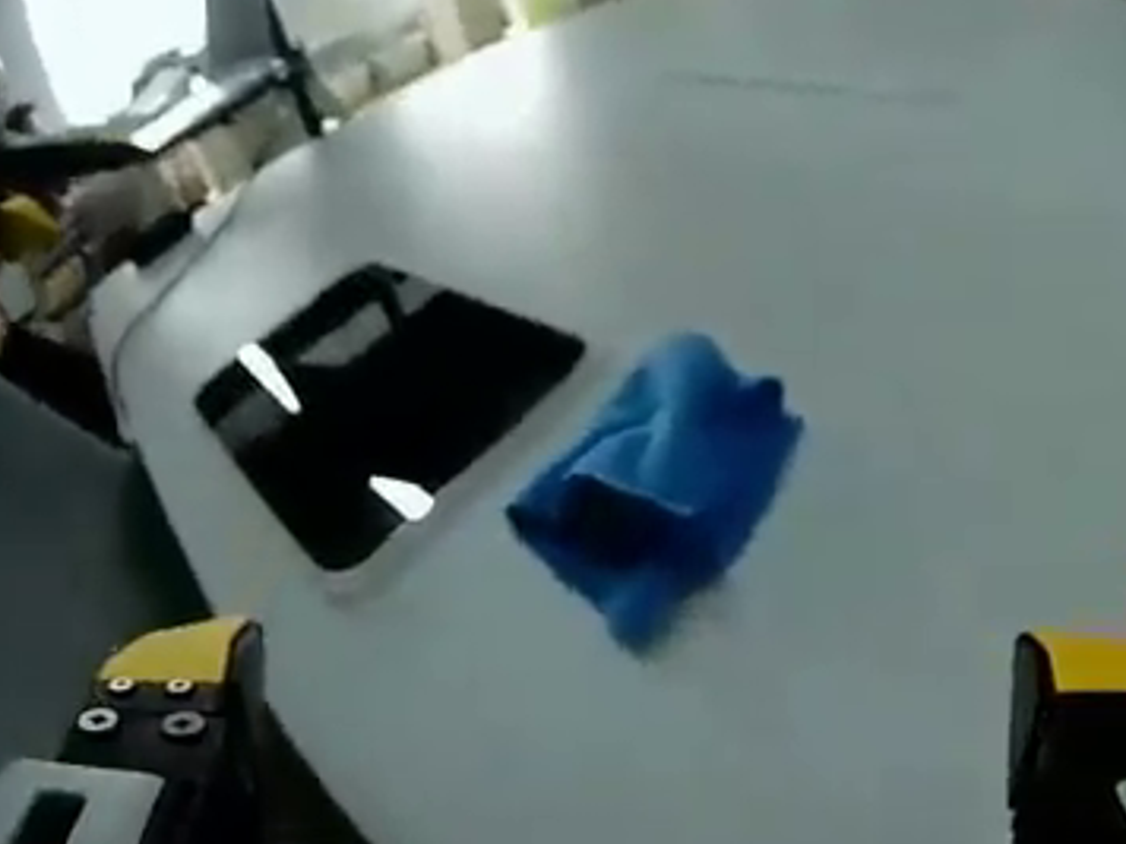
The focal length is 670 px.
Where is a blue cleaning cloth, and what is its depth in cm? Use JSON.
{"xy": [646, 510], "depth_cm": 19.8}
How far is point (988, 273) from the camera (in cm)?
29.1
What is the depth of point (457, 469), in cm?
26.8
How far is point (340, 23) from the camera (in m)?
4.286
